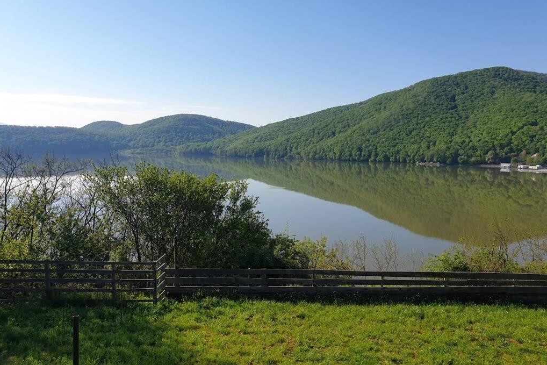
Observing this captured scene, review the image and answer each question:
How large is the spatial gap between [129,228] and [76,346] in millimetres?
12373

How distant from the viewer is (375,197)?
55.3 metres

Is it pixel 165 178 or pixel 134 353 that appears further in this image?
pixel 165 178

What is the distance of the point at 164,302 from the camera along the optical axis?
33.5 feet

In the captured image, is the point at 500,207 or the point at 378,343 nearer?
the point at 378,343

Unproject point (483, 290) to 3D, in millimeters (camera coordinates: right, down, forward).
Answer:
(6956, 3567, 11741)

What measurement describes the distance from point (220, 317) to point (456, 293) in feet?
25.7

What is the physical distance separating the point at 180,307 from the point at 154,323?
121 cm

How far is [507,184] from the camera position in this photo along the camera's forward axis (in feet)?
228

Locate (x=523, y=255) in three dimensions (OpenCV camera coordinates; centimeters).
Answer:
(1644, 478, 2328)

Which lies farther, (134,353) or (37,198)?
(37,198)

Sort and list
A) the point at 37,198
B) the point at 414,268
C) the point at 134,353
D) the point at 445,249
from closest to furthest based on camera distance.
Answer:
the point at 134,353, the point at 37,198, the point at 414,268, the point at 445,249

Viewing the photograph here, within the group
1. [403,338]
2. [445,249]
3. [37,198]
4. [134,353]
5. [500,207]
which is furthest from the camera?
[500,207]

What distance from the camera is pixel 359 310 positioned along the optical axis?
10499 millimetres

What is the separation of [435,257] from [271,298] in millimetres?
11073

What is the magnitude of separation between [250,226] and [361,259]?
9.29 m

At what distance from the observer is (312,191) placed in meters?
60.7

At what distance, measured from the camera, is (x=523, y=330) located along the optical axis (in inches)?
366

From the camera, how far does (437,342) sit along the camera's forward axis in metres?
8.62

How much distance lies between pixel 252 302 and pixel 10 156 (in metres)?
17.3

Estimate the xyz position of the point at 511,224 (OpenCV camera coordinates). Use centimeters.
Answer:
(2317, 409, 3444)

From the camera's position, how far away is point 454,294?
38.6ft

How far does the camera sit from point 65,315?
8936mm
